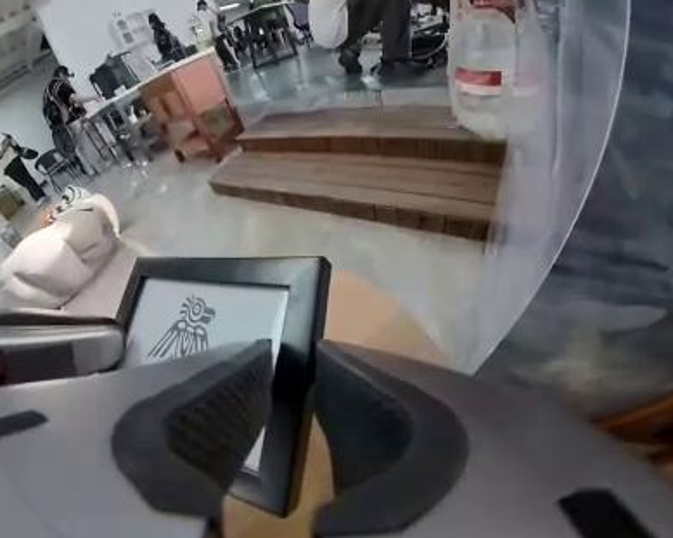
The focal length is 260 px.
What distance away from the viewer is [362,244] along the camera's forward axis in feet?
3.290

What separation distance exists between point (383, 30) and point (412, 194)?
1084 millimetres

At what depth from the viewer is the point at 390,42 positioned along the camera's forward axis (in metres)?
1.176

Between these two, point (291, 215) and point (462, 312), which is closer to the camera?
point (462, 312)

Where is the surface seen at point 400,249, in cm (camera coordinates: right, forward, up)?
(23.2, 95.2, 6.5)

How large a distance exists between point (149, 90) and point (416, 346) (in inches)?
89.09

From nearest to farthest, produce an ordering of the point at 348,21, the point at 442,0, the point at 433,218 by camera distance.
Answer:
the point at 433,218, the point at 348,21, the point at 442,0

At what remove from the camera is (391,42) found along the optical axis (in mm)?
1173

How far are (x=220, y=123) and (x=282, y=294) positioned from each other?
6.778 feet

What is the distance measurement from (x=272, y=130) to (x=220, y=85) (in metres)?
0.669

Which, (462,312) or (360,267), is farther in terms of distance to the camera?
(360,267)

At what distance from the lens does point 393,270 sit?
0.914 meters

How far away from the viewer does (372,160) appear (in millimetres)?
1151

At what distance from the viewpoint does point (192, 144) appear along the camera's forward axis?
190.1cm

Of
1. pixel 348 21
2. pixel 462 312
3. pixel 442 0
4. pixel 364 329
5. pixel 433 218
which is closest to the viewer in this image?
pixel 364 329

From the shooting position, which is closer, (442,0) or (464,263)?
(464,263)

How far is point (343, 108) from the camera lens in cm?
137.1

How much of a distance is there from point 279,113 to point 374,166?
97.1 cm

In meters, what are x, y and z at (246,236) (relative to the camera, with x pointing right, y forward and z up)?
(-0.420, 1.171, 0.147)

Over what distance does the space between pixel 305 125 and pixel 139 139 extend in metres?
2.220

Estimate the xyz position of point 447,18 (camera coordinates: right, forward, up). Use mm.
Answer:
(1222, 1801, 2366)

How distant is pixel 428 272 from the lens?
880mm

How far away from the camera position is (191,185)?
1628mm
